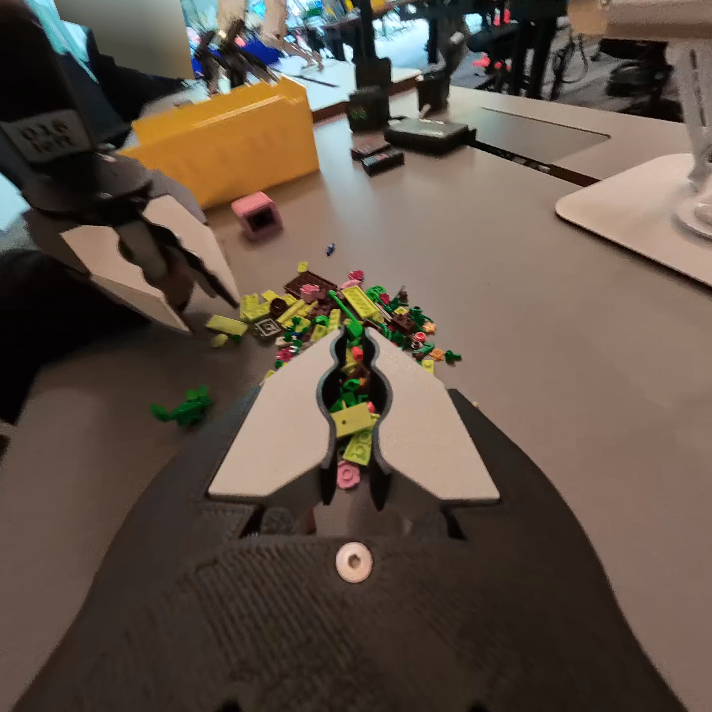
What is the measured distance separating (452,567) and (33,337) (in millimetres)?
418

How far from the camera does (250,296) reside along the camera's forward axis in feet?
0.96

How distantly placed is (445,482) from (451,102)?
0.74m

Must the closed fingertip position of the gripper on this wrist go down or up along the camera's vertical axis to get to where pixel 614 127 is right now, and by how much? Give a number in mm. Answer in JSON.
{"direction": "up", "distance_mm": 275}

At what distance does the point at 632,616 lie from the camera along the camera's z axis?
0.387 feet

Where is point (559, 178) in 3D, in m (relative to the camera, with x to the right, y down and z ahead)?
(0.239, -0.208, 0.350)

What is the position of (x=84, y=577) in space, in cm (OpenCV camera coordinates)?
(-15.2, 12.4, 16.7)

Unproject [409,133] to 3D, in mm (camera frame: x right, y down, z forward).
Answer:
(81, -335, 451)

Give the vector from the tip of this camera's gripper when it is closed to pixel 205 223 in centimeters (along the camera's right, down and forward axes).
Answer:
(-10.4, -7.7, 5.4)

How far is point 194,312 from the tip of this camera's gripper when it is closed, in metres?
0.23

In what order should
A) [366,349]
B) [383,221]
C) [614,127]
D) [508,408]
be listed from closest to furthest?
[366,349], [508,408], [383,221], [614,127]

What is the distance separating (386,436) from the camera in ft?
0.26

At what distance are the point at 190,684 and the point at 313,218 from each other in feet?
1.35

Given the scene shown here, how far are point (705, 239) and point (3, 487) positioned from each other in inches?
21.85

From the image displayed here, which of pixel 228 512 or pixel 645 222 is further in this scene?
pixel 645 222

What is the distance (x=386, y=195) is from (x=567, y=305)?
268mm

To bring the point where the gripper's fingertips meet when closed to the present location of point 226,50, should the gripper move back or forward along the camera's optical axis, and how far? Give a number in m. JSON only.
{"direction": "forward", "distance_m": 0.721}

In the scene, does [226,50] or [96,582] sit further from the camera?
[226,50]

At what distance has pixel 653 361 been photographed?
181 millimetres

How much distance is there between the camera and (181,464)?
7.0 centimetres

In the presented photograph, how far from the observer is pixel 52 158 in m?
0.20

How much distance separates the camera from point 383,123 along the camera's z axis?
1.834 ft

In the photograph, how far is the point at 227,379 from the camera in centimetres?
24.1

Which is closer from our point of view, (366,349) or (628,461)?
(366,349)

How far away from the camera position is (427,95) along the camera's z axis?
54.9 centimetres

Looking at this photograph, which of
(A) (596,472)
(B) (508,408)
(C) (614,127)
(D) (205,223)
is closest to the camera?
(A) (596,472)

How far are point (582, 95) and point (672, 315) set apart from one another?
128.16 inches
